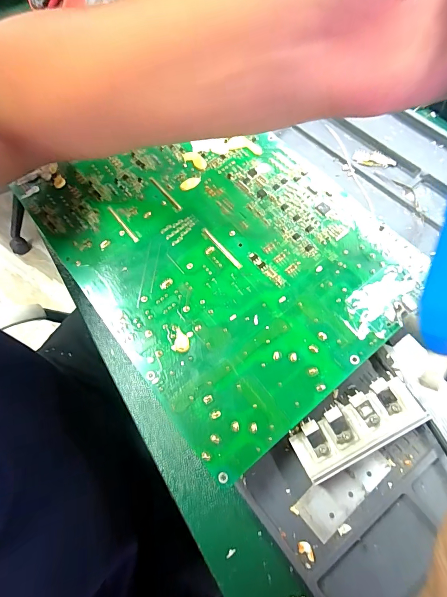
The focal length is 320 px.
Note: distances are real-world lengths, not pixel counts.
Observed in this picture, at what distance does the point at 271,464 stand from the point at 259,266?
146 mm

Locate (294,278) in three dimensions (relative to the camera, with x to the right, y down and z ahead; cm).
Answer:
(5.4, -1.5, 24.8)

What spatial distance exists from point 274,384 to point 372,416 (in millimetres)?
69

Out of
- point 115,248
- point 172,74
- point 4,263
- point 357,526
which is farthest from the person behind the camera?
point 4,263

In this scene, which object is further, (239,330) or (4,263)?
(4,263)

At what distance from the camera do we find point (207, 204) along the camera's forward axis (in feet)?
0.920

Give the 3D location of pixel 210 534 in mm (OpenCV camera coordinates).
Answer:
(-9, 163, 225)

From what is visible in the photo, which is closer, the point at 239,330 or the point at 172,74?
the point at 172,74

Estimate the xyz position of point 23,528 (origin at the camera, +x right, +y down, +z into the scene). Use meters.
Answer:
(-0.126, 0.145, 0.205)

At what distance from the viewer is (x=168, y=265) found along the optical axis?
0.263m

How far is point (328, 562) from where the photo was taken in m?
0.206

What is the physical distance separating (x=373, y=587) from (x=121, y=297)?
0.840ft

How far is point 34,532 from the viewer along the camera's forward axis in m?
0.212

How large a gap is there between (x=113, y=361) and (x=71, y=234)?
116mm

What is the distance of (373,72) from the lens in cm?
11.3

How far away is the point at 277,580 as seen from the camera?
0.693ft

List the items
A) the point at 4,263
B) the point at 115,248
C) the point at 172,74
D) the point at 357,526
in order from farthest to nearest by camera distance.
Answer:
the point at 4,263 → the point at 115,248 → the point at 357,526 → the point at 172,74

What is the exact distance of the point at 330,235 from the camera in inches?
10.16

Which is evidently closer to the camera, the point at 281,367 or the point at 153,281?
the point at 281,367

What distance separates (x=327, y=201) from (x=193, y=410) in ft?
0.642

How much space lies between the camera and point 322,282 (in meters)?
0.245

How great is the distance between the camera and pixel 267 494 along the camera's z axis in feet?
0.746

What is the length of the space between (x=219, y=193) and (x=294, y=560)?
0.902ft
